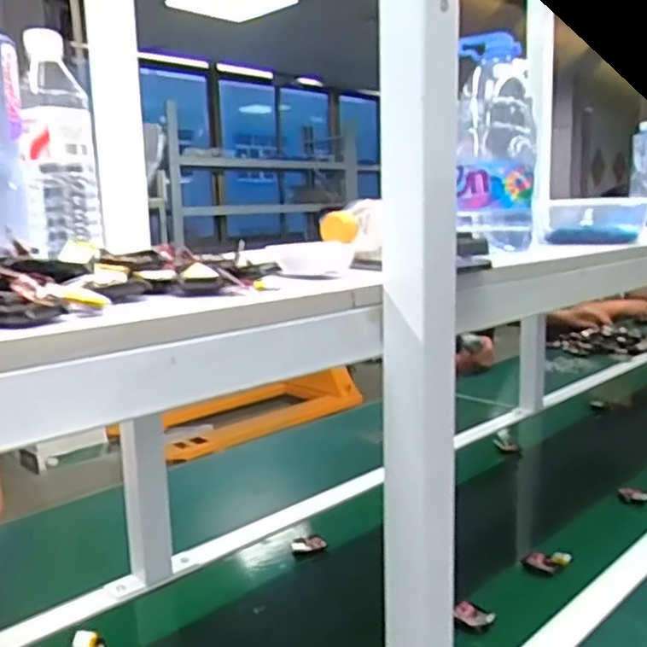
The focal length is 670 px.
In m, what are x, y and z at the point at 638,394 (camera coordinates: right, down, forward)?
(1.040, 0.235, 2.204)

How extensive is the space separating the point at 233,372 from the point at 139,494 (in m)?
0.477

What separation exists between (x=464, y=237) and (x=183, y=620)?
614 millimetres

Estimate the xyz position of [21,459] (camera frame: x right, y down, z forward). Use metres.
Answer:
(-1.188, 0.536, 2.630)

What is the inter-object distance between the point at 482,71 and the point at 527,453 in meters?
0.889

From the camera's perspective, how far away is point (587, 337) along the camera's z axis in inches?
72.74

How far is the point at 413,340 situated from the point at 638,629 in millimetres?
496

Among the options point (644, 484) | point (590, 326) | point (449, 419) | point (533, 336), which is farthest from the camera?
point (590, 326)

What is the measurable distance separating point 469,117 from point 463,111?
0.013 metres

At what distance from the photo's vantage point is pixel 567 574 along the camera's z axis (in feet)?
2.796

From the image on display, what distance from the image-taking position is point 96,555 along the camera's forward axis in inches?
37.12

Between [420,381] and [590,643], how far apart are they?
1.375 ft

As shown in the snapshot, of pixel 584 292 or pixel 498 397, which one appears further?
pixel 498 397

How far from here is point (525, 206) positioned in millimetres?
743

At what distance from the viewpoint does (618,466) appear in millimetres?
1217

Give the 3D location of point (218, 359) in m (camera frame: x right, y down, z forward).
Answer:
(-0.064, 0.022, 0.403)

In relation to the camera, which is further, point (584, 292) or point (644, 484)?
point (644, 484)

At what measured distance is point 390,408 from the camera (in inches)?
20.03

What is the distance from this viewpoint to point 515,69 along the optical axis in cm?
141.3

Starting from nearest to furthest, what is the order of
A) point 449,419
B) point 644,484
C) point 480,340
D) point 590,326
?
point 449,419
point 644,484
point 480,340
point 590,326

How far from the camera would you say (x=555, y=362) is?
1711 millimetres

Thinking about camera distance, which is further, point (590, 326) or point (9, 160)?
point (590, 326)

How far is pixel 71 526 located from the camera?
96.3 cm
